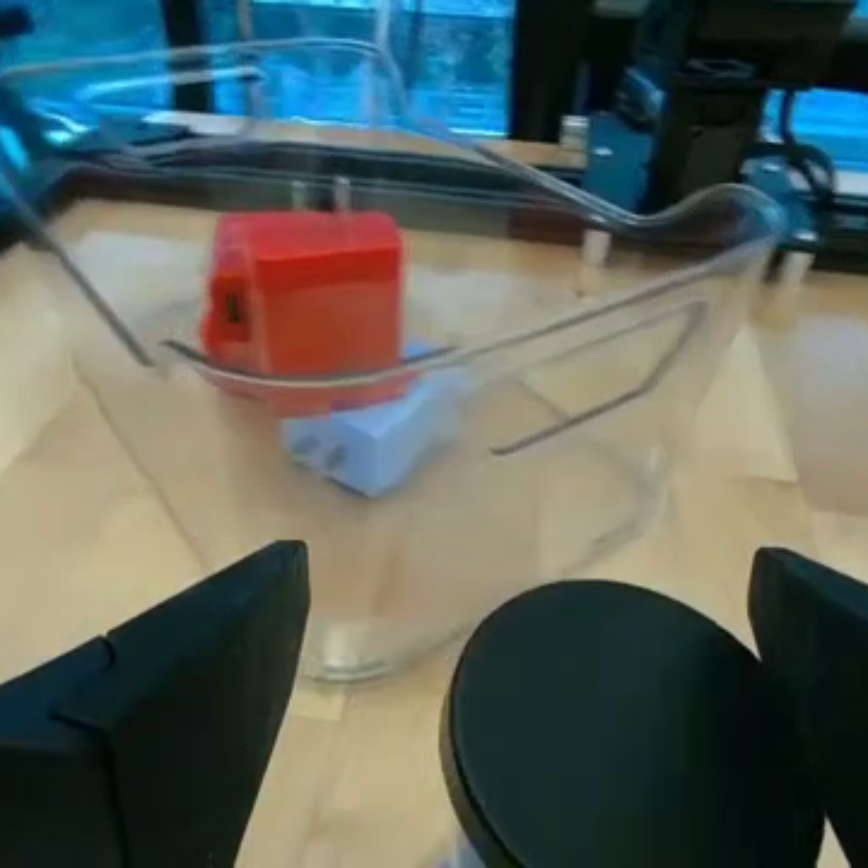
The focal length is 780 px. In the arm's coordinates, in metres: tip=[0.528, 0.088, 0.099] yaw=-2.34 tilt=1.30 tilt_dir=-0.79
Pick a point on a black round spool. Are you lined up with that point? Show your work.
Black round spool: at (603, 710)
Spot straight below the gripper: (524, 582)
Gap right in the image ≈ 0.008 m
Gap up in the image ≈ -0.020 m
Image right, in the arm's axes = (cos(yaw), sin(yaw)) = (cos(-2.34), sin(-2.34)) = (-0.696, -0.718)
Image up, in the arm's axes = (-sin(yaw), cos(yaw)) = (0.718, -0.696)
Move = gap right × image right + gap up × image up = 0.008 × (-0.696, -0.718) + (-0.020) × (0.718, -0.696) = (-0.020, 0.008) m
Goal = tip + move = (0.528, 0.088) + (-0.020, 0.008) = (0.508, 0.096) m
Distance to move = √((-0.020)² + 0.008²) = 0.022 m
Lined up (within 0.02 m)? 0.022 ≥ 0.02, so no
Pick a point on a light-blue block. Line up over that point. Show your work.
Light-blue block: at (362, 440)
Spot straight below the gripper: (524, 582)
Gap right in the image ≈ -0.037 m
Gap up in the image ≈ 0.134 m
Image right, in the arm's axes = (cos(yaw), sin(yaw)) = (cos(-2.34), sin(-2.34)) = (-0.696, -0.718)
Image up, in the arm's axes = (-sin(yaw), cos(yaw)) = (0.718, -0.696)
Move = gap right × image right + gap up × image up = -0.037 × (-0.696, -0.718) + 0.134 × (0.718, -0.696) = (0.122, -0.067) m
Goal = tip + move = (0.528, 0.088) + (0.122, -0.067) = (0.650, 0.021) m
Distance to move = √(0.122² + (-0.067)²) = 0.139 m
Lined up before moving (within 0.02 m)? 0.139 ≥ 0.02, so no
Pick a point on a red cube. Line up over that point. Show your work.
Red cube: at (307, 295)
Spot straight below the gripper: (524, 582)
Gap right in the image ≈ -0.053 m
Gap up in the image ≈ 0.137 m
Image right, in the arm's axes = (cos(yaw), sin(yaw)) = (cos(-2.34), sin(-2.34)) = (-0.696, -0.718)
Image up, in the arm's axes = (-sin(yaw), cos(yaw)) = (0.718, -0.696)
Move = gap right × image right + gap up × image up = -0.053 × (-0.696, -0.718) + 0.137 × (0.718, -0.696) = (0.135, -0.057) m
Goal = tip + move = (0.528, 0.088) + (0.135, -0.057) = (0.663, 0.031) m
Distance to move = √(0.135² + (-0.057)²) = 0.147 m
Lined up before moving (within 0.02 m)? 0.147 ≥ 0.02, so no
